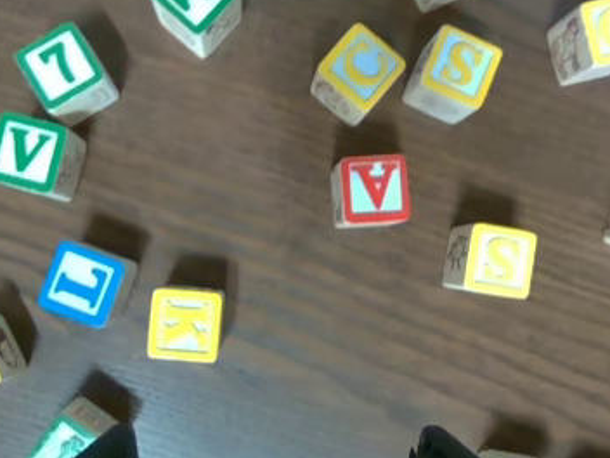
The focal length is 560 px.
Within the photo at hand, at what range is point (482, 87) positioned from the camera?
0.259m

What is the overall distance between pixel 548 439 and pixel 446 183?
0.138m

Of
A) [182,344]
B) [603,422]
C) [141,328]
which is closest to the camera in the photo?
[182,344]

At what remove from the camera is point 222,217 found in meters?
0.273

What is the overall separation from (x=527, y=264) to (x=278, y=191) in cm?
11.9

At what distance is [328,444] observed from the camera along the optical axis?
0.891ft

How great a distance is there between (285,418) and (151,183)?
0.132 metres

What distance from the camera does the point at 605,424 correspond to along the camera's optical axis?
28.6 cm

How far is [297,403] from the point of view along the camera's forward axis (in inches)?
10.68

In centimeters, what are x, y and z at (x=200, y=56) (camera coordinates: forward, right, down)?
(27.8, -5.2, -8.4)

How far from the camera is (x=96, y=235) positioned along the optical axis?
0.267m

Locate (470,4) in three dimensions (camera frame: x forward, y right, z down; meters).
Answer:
(0.293, 0.082, -0.112)

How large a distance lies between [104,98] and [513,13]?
0.207 meters

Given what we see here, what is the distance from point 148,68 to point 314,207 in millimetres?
106

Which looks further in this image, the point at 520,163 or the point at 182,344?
the point at 520,163

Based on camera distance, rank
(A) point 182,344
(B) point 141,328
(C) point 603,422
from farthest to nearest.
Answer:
(C) point 603,422 → (B) point 141,328 → (A) point 182,344

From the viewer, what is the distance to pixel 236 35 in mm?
280

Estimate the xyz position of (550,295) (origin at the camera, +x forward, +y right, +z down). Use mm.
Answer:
(288, 122, 34)

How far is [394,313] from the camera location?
0.279m

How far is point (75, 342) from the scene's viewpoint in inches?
10.33

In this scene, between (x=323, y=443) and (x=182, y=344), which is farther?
(x=323, y=443)

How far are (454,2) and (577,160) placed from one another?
0.101 meters

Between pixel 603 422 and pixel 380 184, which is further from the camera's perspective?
pixel 603 422
